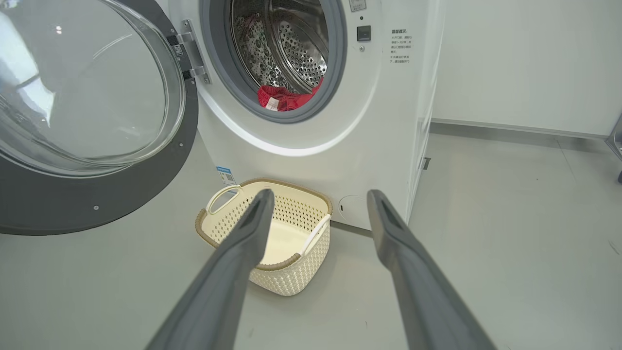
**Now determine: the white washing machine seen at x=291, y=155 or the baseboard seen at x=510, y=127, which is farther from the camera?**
I think the baseboard.

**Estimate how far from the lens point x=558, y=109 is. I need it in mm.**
Point x=558, y=109 sits about 751 millimeters away.

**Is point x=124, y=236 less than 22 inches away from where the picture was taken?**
no

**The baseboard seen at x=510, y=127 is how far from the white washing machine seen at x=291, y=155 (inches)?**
Somewhere around 33.0 inches.

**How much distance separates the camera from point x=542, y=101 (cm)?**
I'd say 76.1 centimeters.

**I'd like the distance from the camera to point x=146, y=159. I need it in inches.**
Roughly 20.2 inches.

